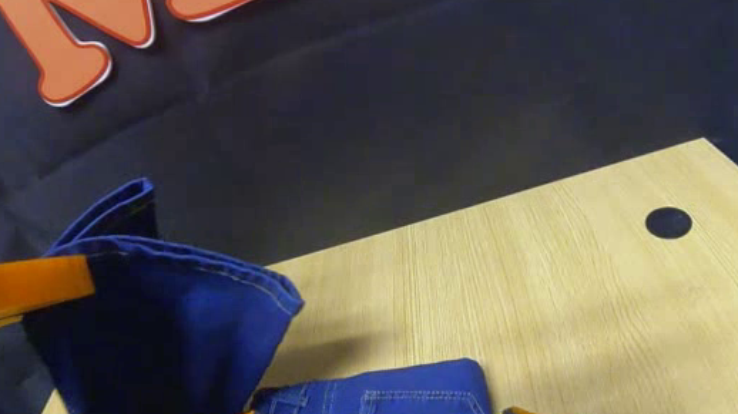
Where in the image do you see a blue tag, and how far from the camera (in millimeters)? There isn't a blue tag in this view.
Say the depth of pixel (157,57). around 404 mm
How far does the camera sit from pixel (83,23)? around 362 mm
